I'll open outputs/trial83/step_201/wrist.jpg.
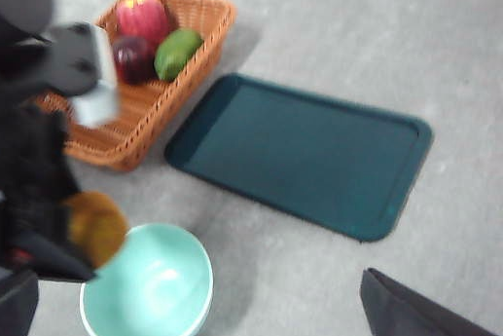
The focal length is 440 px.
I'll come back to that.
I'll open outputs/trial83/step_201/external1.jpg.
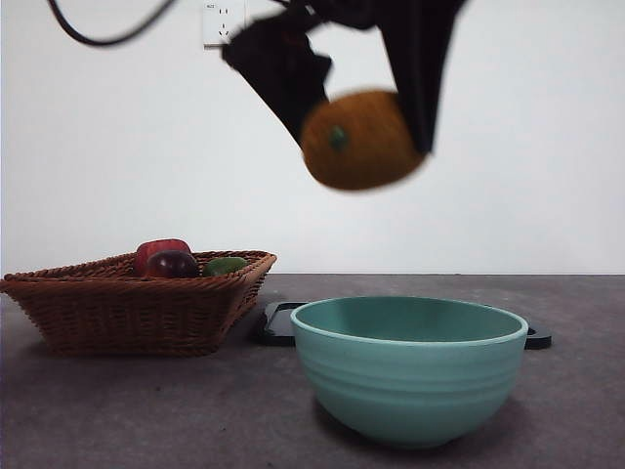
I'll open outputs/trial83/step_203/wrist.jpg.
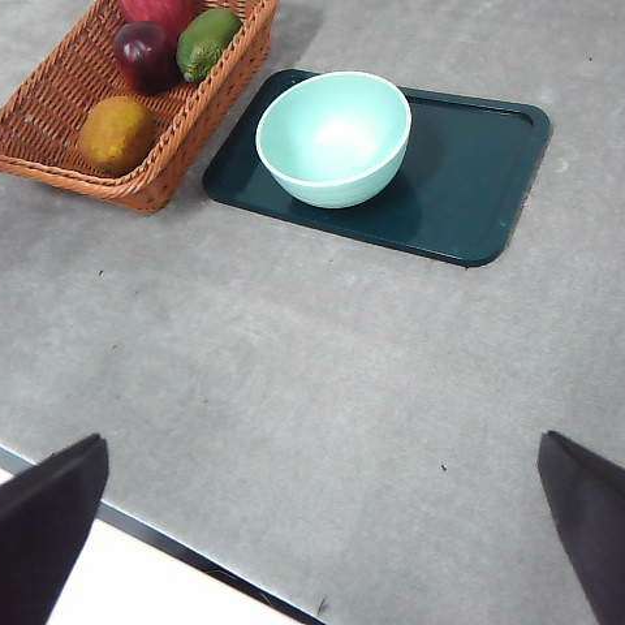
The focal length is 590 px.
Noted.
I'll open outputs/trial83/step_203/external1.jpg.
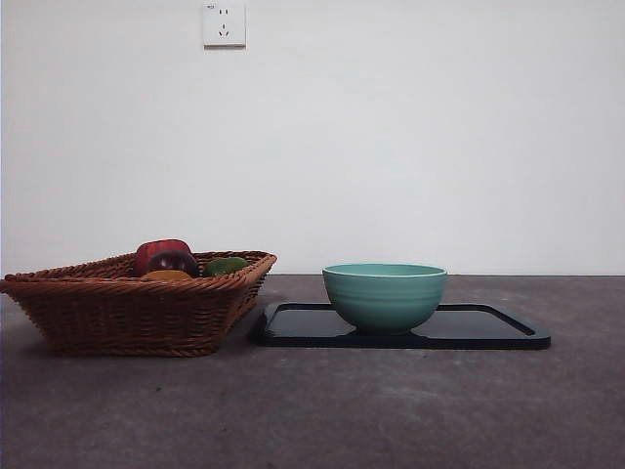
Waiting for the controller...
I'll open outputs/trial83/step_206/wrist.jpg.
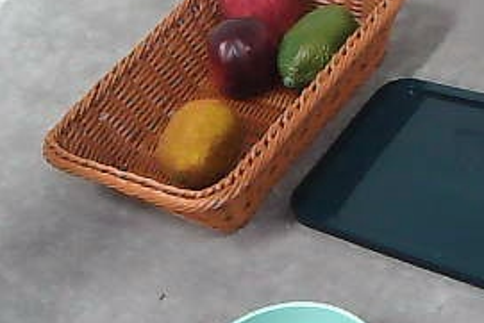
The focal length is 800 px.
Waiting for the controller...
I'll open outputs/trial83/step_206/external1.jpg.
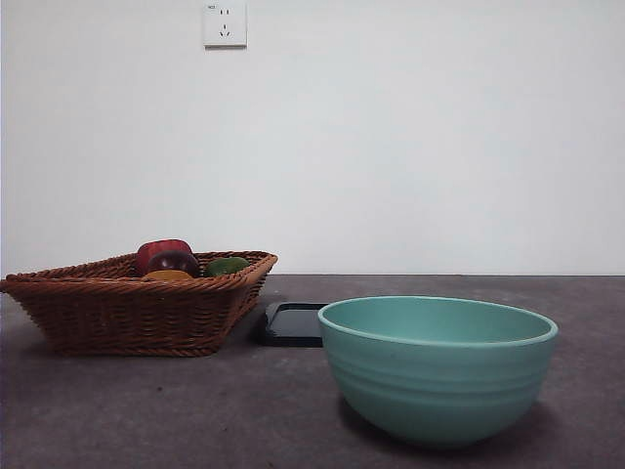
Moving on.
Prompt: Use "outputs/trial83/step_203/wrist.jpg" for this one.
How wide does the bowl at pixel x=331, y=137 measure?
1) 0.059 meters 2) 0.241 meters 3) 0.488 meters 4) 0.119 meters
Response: 4) 0.119 meters

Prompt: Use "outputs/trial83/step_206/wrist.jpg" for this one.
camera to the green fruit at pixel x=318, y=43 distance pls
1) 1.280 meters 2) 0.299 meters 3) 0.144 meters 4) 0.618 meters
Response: 4) 0.618 meters

